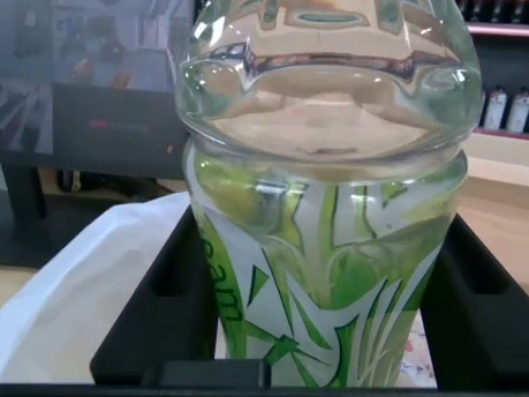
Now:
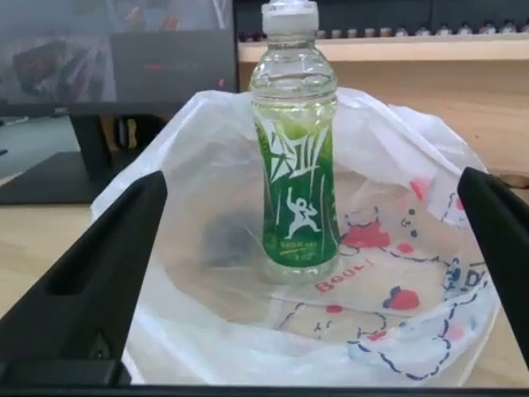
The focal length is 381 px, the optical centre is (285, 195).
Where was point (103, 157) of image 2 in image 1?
[35, 204]
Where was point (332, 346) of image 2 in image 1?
out of view
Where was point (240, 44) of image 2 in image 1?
hidden
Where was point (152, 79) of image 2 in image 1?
[96, 136]
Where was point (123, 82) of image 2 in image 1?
[63, 135]
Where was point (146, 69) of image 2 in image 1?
[90, 125]
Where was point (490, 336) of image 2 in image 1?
out of view
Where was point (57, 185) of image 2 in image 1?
out of view
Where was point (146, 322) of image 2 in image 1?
out of view
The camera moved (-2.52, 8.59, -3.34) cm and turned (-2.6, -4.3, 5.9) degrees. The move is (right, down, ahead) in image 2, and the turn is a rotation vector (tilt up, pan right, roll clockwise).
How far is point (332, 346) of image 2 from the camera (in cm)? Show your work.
In image 1: out of view, so can't triangulate
Depth ≈ 26.4 cm
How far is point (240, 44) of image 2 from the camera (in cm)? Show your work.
In image 1: hidden, so can't triangulate
Depth ≈ 51.3 cm
